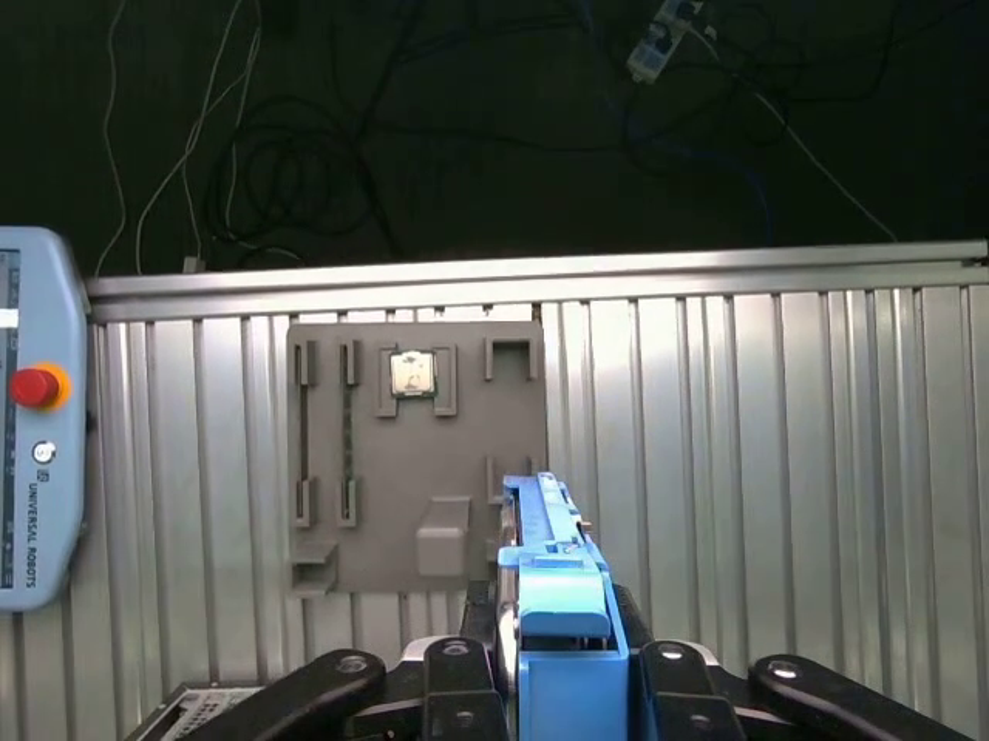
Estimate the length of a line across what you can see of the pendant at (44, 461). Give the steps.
Actual size ≈ 28.9 cm
Edges: (44, 229), (44, 604)
Size in the image = 604 − 229 = 375 px
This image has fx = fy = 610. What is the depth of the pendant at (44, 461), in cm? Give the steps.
Distance = focal length × actual size / size in the image = 610 × 28.9 / 375 = 47.0 cm
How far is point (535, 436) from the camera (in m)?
0.497
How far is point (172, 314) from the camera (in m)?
0.499
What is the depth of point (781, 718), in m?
0.100
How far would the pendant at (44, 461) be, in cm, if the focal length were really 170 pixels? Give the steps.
Distance = focal length × actual size / size in the image = 170 × 28.9 / 375 = 13.1 cm
